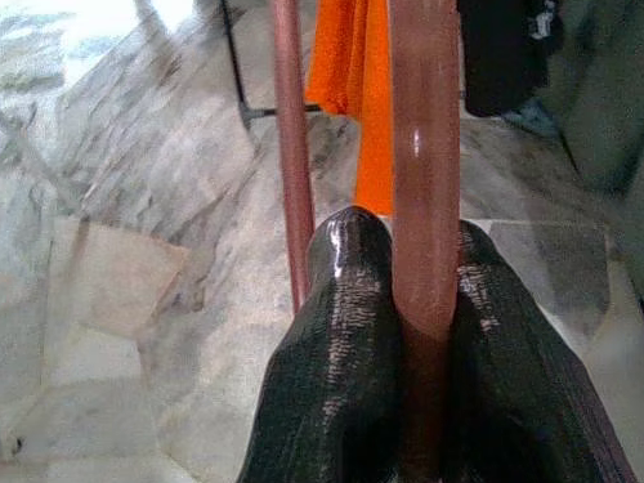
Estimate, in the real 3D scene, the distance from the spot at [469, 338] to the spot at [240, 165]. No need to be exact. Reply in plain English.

The 3D distance between the spot at [469, 338] and the spot at [240, 165] comes to 1.11 meters.

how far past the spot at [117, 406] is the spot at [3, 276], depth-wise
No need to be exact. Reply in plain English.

The camera's distance to the spot at [3, 276] is greater than its distance to the spot at [117, 406] by 0.17 meters.

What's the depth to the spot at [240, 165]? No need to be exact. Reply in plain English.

The range from the camera to the spot at [240, 165] is 1.14 meters.

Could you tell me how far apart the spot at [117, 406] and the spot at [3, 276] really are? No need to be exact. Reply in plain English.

A straight line from the spot at [117, 406] to the spot at [3, 276] would be 0.39 meters long.

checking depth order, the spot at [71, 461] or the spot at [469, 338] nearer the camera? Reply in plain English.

Out of the spot at [71, 461] and the spot at [469, 338], closest to the camera is the spot at [469, 338].

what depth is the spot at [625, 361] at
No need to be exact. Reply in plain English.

From where the picture was taken, the spot at [625, 361] is about 0.80 meters away.

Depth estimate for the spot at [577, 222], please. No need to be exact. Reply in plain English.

The camera is separated from the spot at [577, 222] by 0.94 meters.

